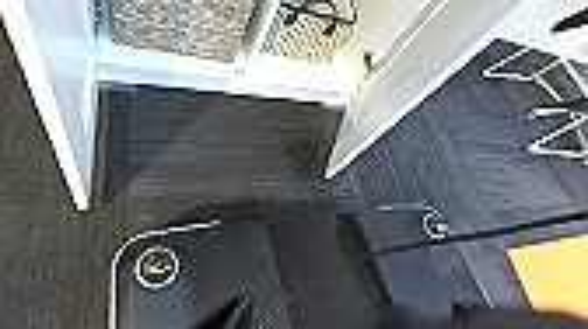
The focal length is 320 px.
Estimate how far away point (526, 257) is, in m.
1.10
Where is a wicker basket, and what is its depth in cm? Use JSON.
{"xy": [187, 26], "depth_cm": 77.2}
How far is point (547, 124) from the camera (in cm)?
174.4
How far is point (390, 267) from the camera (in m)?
0.58
